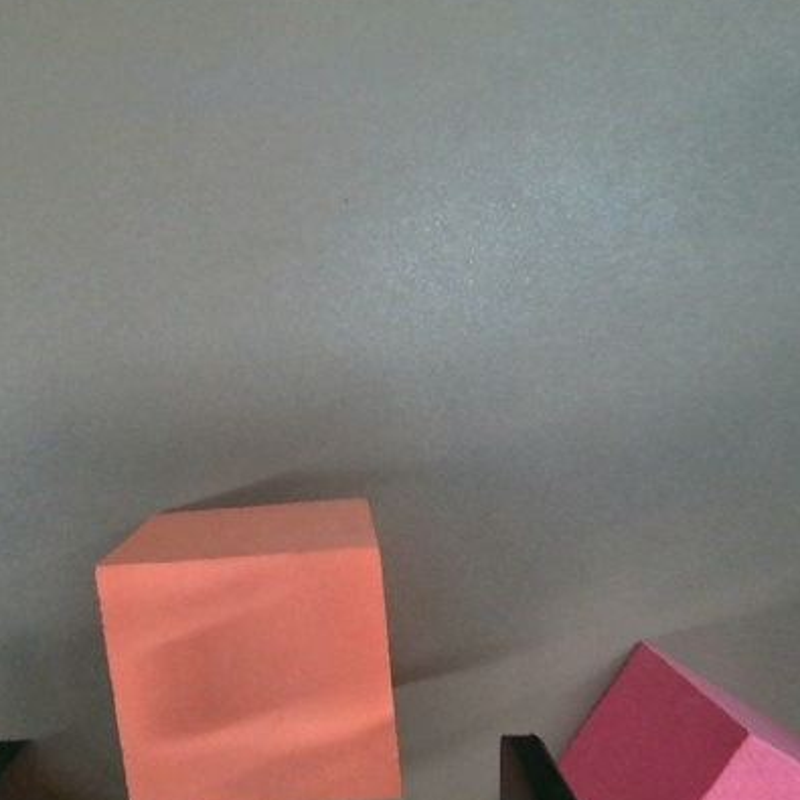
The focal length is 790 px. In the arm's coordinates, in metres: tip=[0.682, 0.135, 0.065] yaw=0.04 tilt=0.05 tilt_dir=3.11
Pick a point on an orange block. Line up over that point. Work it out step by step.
Orange block: at (244, 614)
Spot straight below the gripper: (276, 719)
Gap right in the image ≈ -0.007 m
Gap up in the image ≈ 0.024 m
Image right, in the arm's axes = (cos(yaw), sin(yaw)) = (cos(0.04), sin(0.04)) = (0.999, 0.040)
Image up, in the arm's axes = (-sin(yaw), cos(yaw)) = (-0.040, 0.999)
Move = gap right * image right + gap up * image up = -0.007 * (0.999, 0.040) + 0.024 * (-0.040, 0.999) = (-0.008, 0.024) m
Target = tip + move = (0.682, 0.135) + (-0.008, 0.024) = (0.674, 0.159) m
Length of the move = sqrt((-0.008)^2 + 0.024^2) = 0.025 m
Already lined up (within 0.02 m)? 0.025 >= 0.02, so no
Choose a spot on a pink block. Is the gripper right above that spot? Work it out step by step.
Pink block: at (671, 760)
Spot straight below the gripper: (276, 719)
Gap right in the image ≈ 0.097 m
Gap up in the image ≈ -0.020 m
Image right, in the arm's axes = (cos(yaw), sin(yaw)) = (cos(0.04), sin(0.04)) = (0.999, 0.040)
Image up, in the arm's axes = (-sin(yaw), cos(yaw)) = (-0.040, 0.999)
Move = gap right * image right + gap up * image up = 0.097 * (0.999, 0.040) + (-0.020) * (-0.040, 0.999) = (0.098, -0.016) m
Target = tip + move = (0.682, 0.135) + (0.098, -0.016) = (0.780, 0.119) m
Length of the move = sqrt(0.098^2 + (-0.016)^2) = 0.099 m
Lined up (within 0.02 m)? 0.099 >= 0.02, so no
